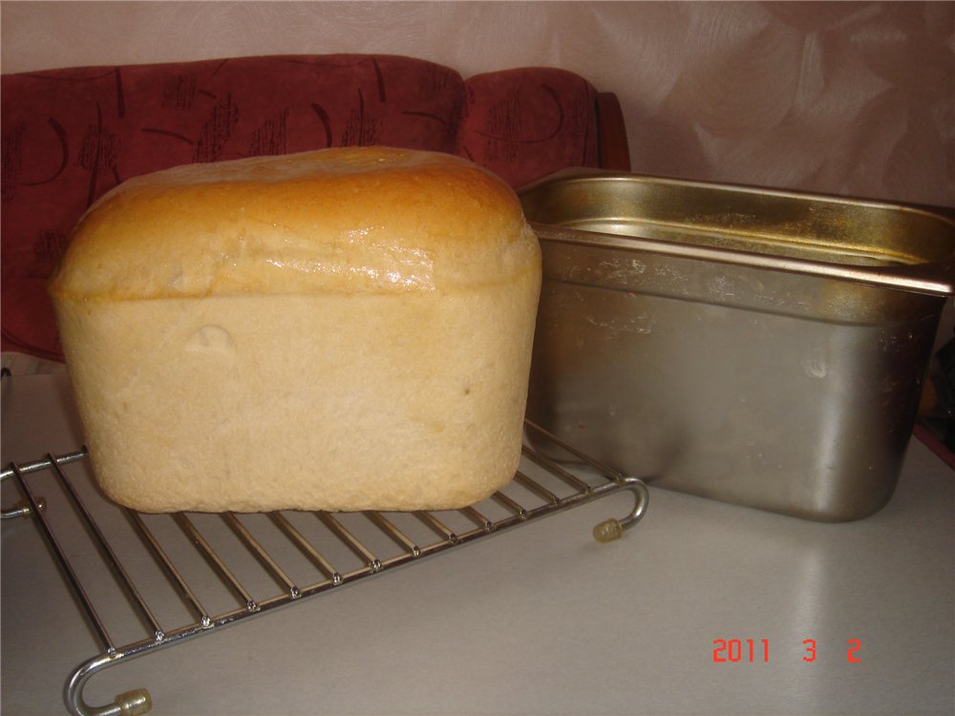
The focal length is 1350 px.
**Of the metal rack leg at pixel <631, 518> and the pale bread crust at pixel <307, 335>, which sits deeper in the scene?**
metal rack leg

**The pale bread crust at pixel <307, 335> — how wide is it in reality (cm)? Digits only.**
21.6

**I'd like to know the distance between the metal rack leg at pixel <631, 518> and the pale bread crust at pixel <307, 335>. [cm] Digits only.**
21.5

